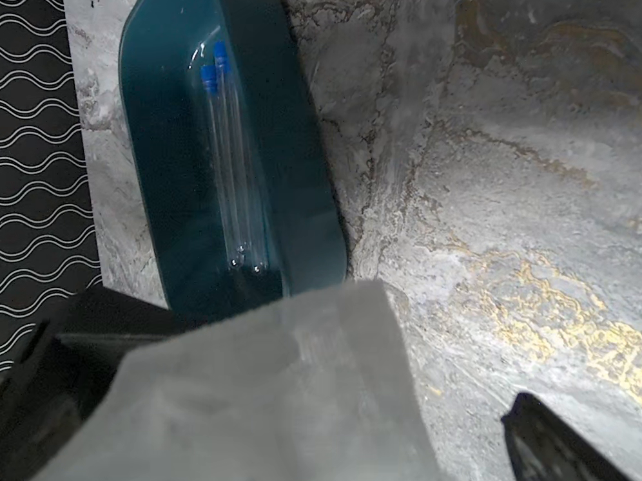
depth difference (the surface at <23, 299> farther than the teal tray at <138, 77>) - 33cm.
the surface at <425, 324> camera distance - 26cm.
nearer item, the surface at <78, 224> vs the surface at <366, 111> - The surface at <366, 111>.
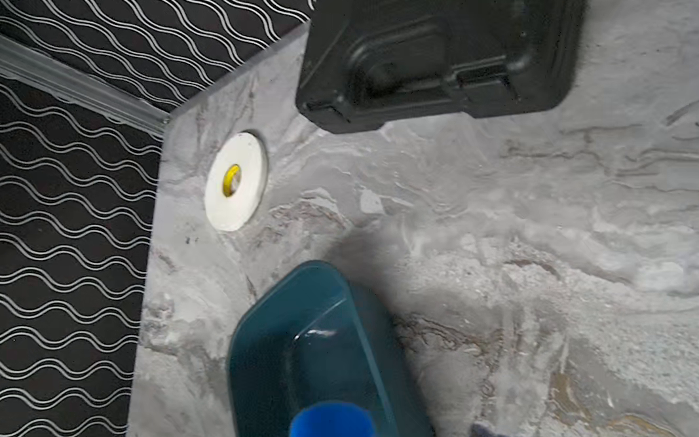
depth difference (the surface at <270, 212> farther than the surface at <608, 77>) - 22cm.
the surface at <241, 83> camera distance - 63cm.
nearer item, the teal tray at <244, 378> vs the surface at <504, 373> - The surface at <504, 373>.
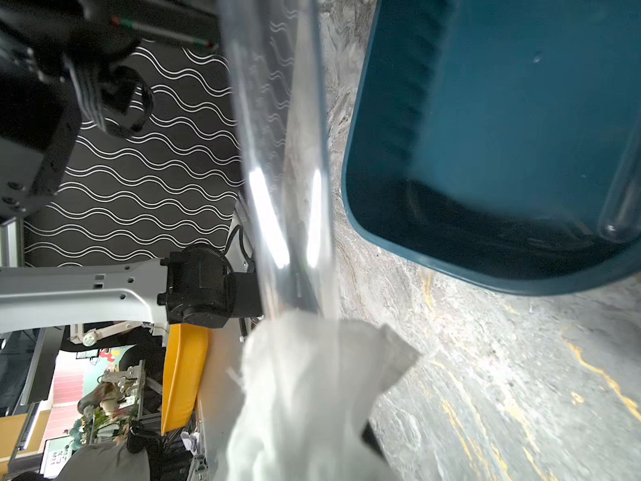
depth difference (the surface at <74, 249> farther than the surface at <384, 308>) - 32cm.
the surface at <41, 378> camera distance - 71cm.
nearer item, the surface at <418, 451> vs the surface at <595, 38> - The surface at <595, 38>.
